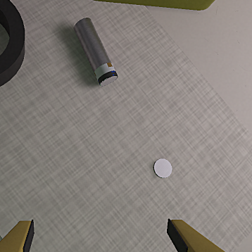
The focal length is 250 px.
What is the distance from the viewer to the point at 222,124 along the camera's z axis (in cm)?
32.9

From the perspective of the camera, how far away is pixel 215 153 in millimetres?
313

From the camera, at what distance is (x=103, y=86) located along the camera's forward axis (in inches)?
11.22

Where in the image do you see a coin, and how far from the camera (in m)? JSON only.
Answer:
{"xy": [162, 168], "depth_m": 0.281}

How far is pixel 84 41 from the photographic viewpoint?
0.27m

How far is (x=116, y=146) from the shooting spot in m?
0.27

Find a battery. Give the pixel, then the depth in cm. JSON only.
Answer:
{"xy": [95, 51], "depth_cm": 27.1}

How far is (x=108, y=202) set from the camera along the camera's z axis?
25.0cm

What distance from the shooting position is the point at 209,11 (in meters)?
0.38

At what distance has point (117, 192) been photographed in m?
0.26
